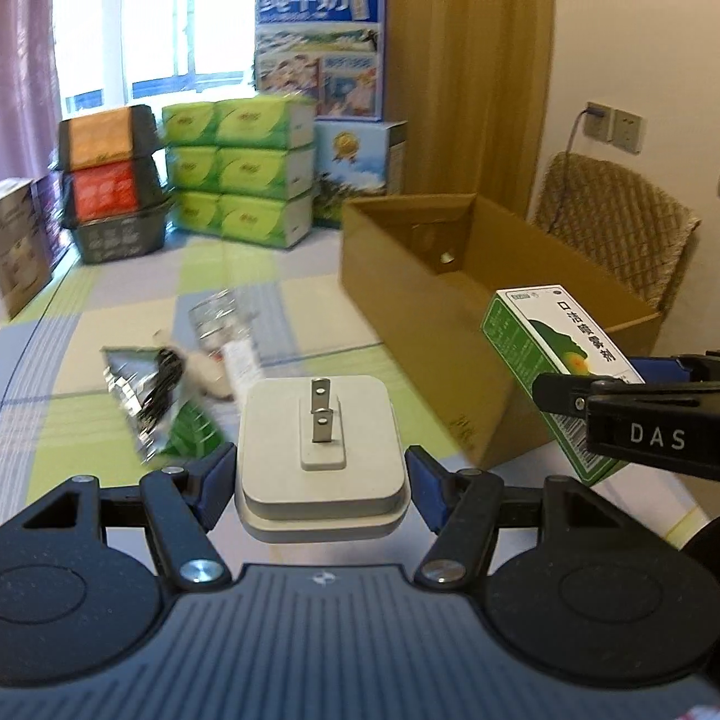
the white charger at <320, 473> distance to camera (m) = 0.128
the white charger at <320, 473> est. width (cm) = 5.4
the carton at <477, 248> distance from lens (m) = 0.577
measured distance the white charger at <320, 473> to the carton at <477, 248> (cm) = 54.0
